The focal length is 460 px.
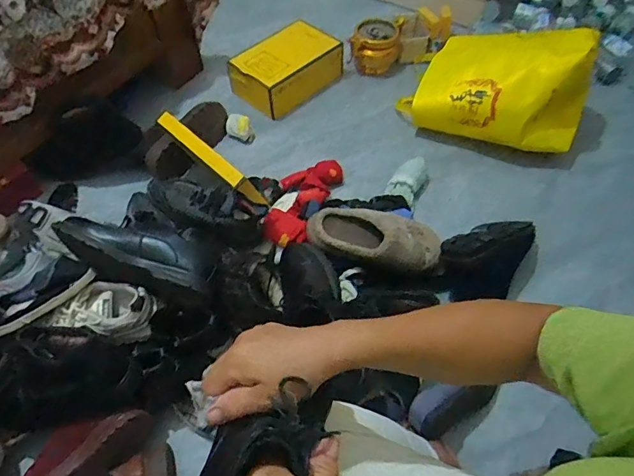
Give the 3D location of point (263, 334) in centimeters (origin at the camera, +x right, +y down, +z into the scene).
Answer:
(-4.6, 8.2, 38.7)

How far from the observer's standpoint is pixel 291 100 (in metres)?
1.303

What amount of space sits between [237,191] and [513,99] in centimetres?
64.7

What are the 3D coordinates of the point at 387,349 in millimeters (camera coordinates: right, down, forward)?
(59, 93, 382)

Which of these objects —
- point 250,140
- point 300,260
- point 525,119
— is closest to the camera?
point 300,260

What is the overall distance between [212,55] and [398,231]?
3.080ft

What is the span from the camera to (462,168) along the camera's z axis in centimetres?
112.4

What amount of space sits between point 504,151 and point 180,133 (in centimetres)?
75.5

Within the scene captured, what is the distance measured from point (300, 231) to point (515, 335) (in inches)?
21.26

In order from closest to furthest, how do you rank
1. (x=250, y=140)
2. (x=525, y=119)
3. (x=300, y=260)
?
(x=300, y=260) < (x=525, y=119) < (x=250, y=140)

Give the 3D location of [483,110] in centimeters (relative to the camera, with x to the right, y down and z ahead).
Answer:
(38.4, -29.5, 105.4)

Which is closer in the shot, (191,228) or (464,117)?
(191,228)

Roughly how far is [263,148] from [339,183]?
0.829 feet

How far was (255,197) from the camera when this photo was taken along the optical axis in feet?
2.955

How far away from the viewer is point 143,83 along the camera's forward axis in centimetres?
114.8

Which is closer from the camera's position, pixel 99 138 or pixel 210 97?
pixel 99 138

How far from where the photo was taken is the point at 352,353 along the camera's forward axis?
0.374 meters

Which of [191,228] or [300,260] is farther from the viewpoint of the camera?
[191,228]

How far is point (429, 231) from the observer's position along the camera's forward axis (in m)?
0.934

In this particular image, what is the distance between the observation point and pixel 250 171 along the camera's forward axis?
3.929 feet

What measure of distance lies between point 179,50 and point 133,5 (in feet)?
0.610

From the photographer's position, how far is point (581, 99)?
1034 millimetres

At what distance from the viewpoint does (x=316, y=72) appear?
1.281 meters
